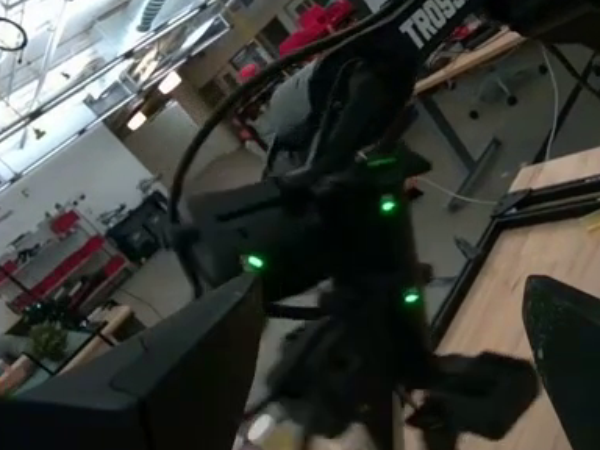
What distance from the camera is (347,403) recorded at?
258 mm

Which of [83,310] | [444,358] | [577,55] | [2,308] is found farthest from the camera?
[2,308]

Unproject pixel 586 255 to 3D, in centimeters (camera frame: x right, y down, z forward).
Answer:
(38.5, 4.1, 63.9)

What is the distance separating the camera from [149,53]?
199.00 inches

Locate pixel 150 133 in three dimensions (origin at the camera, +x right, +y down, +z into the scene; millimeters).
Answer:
(-1428, -892, 5073)

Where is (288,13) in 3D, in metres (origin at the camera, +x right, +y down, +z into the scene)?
(-0.106, -2.115, 5.026)

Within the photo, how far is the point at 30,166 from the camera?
4.90 metres

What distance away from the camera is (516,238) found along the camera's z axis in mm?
781

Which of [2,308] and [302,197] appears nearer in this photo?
[302,197]

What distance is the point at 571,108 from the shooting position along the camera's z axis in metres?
2.76

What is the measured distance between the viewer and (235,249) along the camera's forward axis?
24.1 cm

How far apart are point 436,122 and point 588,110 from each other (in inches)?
33.19

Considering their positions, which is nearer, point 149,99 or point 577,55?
point 577,55

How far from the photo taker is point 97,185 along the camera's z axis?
4978mm

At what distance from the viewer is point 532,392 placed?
9.95 inches

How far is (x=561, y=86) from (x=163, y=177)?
365.7 centimetres

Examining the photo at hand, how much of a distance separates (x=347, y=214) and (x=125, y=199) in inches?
198.59

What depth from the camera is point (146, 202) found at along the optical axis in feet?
16.62

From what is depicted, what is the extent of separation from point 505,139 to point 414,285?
310.8cm

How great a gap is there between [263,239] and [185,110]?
5.12 m

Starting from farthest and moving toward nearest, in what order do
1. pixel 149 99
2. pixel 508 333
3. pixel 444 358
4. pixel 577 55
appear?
1. pixel 149 99
2. pixel 577 55
3. pixel 508 333
4. pixel 444 358

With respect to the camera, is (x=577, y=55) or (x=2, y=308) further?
(x=2, y=308)

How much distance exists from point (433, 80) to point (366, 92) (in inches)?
87.29
